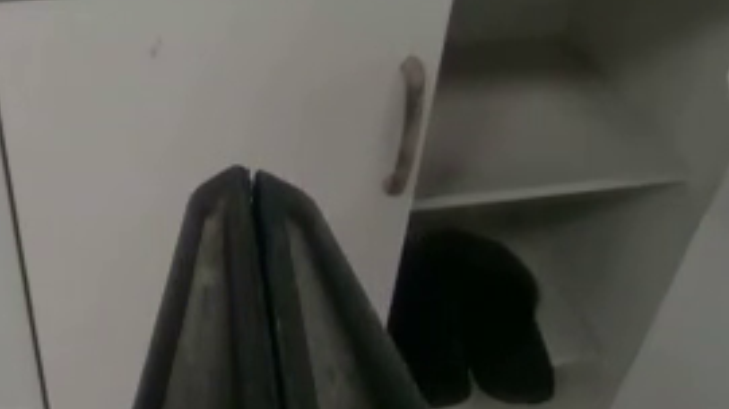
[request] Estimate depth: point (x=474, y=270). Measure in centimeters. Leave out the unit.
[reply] 81.5
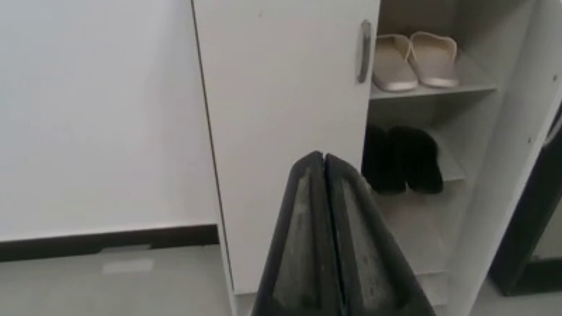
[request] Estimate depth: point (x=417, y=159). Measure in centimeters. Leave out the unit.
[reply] 88.0
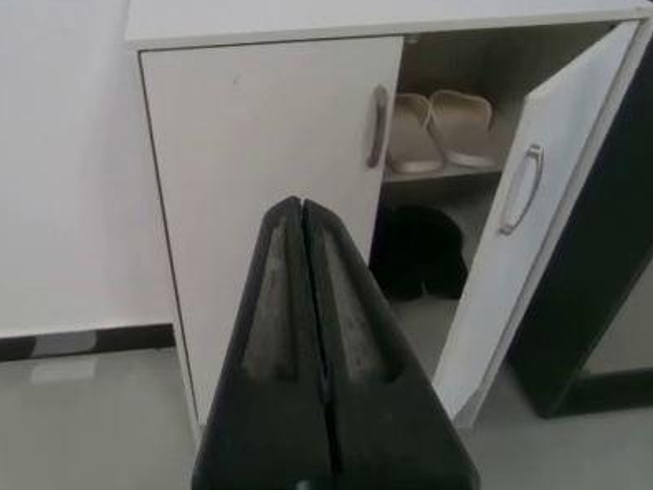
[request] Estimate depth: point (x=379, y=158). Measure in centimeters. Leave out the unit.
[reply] 57.6
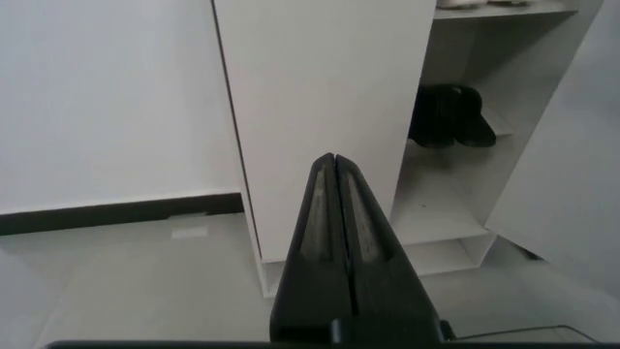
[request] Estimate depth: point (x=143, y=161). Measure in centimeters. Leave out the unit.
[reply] 71.2
